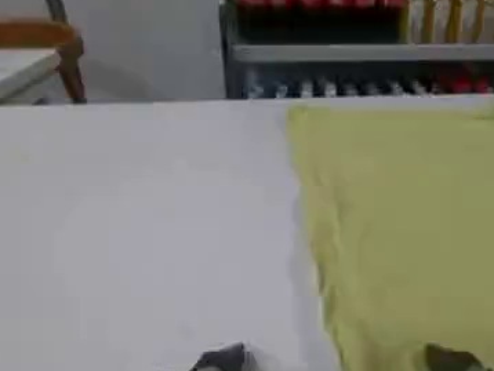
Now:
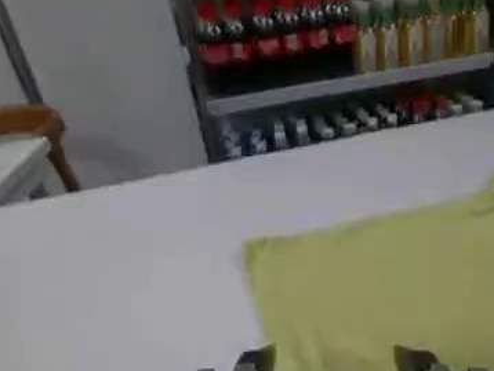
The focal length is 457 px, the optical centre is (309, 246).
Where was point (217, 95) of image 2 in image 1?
[247, 41]
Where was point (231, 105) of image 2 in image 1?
[260, 53]
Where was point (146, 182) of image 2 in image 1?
[153, 107]
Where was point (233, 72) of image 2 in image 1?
[269, 18]
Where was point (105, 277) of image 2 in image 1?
[84, 196]
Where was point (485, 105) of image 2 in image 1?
out of view
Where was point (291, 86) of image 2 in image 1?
[328, 43]
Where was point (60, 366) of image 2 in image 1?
[5, 284]
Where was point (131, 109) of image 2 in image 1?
[157, 45]
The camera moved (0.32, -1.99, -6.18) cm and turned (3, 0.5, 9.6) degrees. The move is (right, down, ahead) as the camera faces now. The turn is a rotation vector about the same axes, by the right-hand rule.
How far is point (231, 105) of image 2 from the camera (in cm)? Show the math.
Match in image 1: (260, 53)
Lens distortion: small
Corrected for the turn = (260, 53) rotated by (-3, -0.5, -9.6) degrees = (228, 91)
Parallax in y = 91 - 105 = -14 px
Pixels from centre = 91 - 246 = -155 px
Depth = (focal length * move down - pixels from centre * move ahead) / parallax = (457 * (-1.99) - (-155) * (-6.18)) / (-14) = (-909.43 - 957.9) / (-14) = -1867.33 / (-14) = 133.4 cm
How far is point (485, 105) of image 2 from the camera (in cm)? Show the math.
Match in image 1: out of view, so can't triangulate
Estimated depth ≈ 151.5 cm
